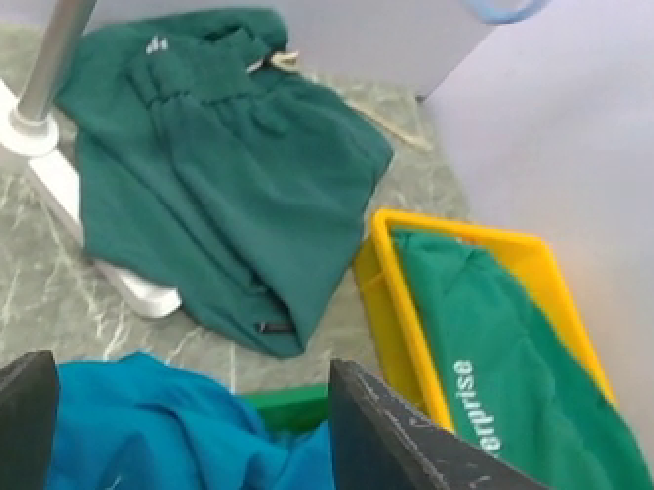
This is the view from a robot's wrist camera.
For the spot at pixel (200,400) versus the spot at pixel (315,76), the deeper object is the spot at pixel (315,76).
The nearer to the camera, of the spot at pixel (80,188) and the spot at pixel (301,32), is the spot at pixel (80,188).
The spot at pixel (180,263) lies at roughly 24.5 inches from the camera.
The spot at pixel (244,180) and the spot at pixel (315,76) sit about 10.3 inches from each other.
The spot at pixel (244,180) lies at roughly 27.3 inches from the camera.
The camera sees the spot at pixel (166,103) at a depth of 26.8 inches.
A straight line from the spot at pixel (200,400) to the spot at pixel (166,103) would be 12.0 inches long.
